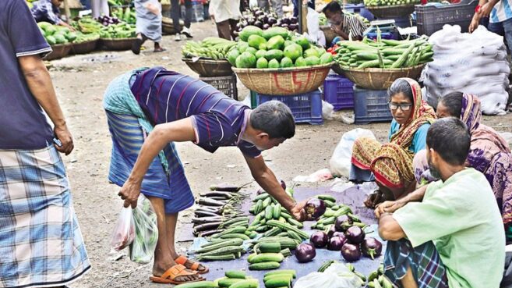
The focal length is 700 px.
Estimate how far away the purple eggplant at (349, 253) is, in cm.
512.9
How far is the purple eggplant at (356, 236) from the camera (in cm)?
523.0
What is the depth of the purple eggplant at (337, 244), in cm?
534.4
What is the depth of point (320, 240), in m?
5.402
